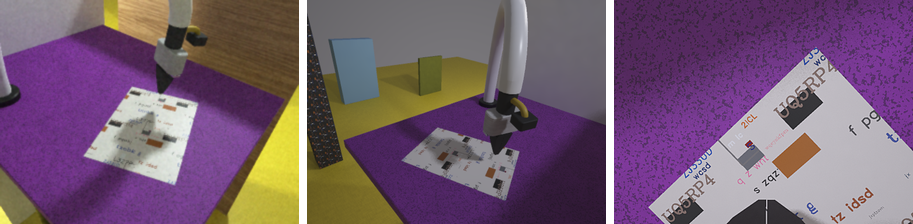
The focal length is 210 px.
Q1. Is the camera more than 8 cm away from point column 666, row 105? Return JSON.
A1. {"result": true}

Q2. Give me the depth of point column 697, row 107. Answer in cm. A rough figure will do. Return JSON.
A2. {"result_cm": 18}

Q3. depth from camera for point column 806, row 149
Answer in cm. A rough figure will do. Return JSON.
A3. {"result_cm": 18}

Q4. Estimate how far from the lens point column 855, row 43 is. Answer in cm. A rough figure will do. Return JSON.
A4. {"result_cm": 17}

